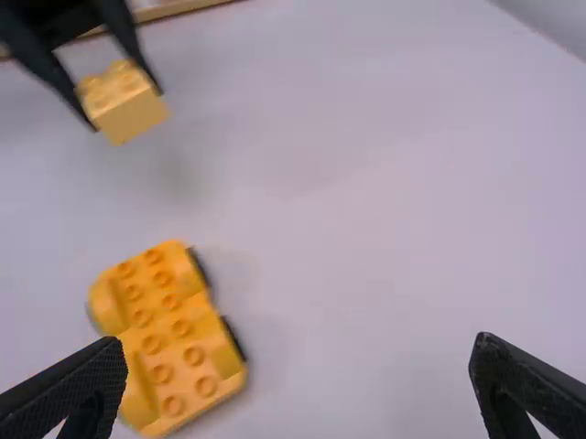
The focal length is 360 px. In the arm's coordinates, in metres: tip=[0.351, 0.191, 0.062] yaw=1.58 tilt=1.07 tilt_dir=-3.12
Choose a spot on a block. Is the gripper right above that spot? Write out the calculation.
Block: at (121, 101)
Going straight down, the gripper lands at: (304, 412)
Gap right in the picture ~ -0.081 m
Gap up in the picture ~ 0.118 m
Picture right, in the arm's axes = (cos(yaw), sin(yaw)) = (cos(1.58), sin(1.58)) = (-0.009, 1.000)
Picture up, in the arm's axes = (-sin(yaw), cos(yaw)) = (-1.000, -0.009)
Move = gap right * picture right + gap up * picture up = -0.081 * (-0.009, 1.000) + 0.118 * (-1.000, -0.009) = (-0.117, -0.082) m
Target = tip + move = (0.351, 0.191) + (-0.117, -0.082) = (0.234, 0.109) m
Length of the move = sqrt((-0.117)**2 + (-0.082)**2) = 0.143 m
Lined up (within 0.02 m)? 0.143 >= 0.02, so no
